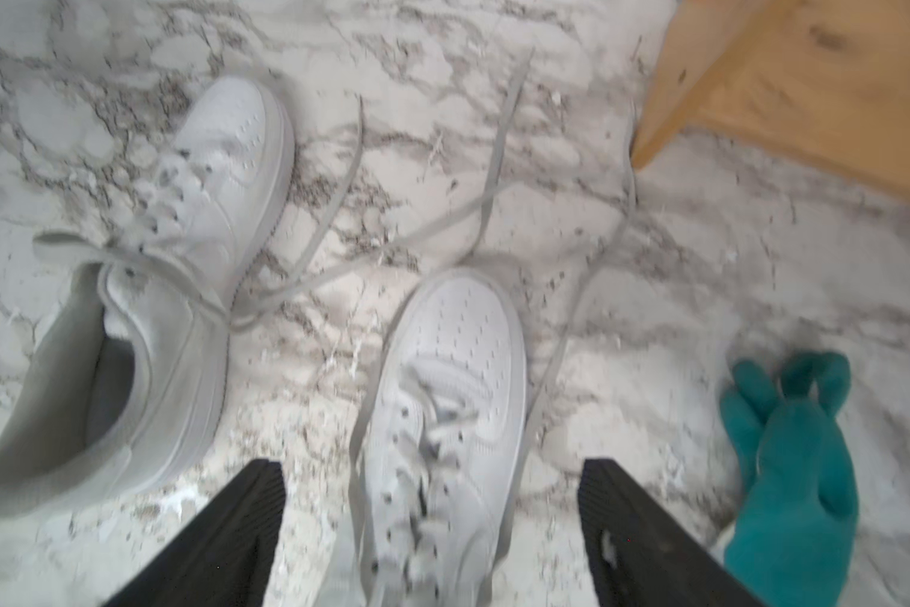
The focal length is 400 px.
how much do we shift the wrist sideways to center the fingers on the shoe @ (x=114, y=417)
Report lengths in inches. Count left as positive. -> 6.6
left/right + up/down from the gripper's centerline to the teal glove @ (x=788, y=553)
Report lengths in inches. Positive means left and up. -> [-8.4, -6.3]
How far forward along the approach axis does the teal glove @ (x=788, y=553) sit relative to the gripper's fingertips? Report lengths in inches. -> 3.0
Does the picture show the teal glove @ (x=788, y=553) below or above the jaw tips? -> below
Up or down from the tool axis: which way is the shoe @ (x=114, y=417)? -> down
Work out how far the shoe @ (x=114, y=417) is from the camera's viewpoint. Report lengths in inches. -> 8.7
